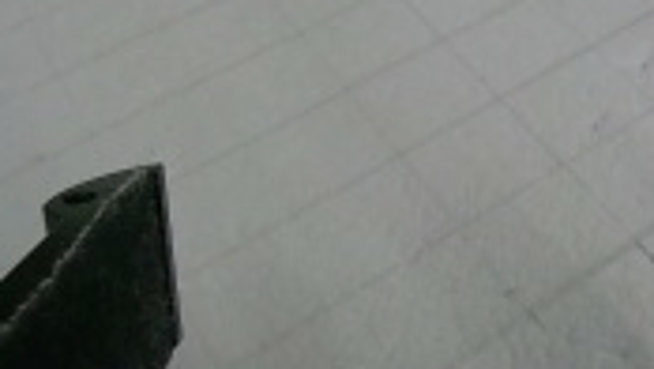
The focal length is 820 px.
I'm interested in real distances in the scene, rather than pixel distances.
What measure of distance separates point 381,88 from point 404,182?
0.024 meters

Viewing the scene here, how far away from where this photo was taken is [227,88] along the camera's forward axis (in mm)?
170

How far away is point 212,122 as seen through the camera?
16.5 cm

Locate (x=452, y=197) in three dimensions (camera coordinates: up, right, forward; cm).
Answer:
(-0.2, 2.3, 14.8)

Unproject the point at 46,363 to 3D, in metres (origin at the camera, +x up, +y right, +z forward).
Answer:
(-0.015, -0.024, 0.073)

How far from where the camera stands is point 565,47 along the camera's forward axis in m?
0.165

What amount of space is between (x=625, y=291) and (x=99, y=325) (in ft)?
0.290

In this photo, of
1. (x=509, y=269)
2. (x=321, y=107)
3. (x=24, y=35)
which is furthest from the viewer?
(x=24, y=35)

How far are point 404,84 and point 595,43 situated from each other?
0.041 meters

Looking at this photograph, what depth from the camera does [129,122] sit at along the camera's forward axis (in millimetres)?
168

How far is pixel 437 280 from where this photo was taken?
0.458 ft

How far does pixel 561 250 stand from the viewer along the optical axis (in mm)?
140

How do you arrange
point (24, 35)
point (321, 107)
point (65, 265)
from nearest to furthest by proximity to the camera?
point (65, 265)
point (321, 107)
point (24, 35)

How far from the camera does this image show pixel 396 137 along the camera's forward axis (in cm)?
15.8

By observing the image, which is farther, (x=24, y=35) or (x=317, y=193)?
(x=24, y=35)

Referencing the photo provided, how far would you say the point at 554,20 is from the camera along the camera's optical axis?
0.170 m

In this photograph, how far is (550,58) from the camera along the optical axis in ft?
0.538

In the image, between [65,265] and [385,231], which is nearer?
[65,265]

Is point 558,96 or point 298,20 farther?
point 298,20

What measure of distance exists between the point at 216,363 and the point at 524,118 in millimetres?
73

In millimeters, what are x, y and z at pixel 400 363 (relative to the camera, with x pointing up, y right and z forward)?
(-29, 12, 132)

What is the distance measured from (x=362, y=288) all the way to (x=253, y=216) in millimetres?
25

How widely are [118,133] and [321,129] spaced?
0.040 metres
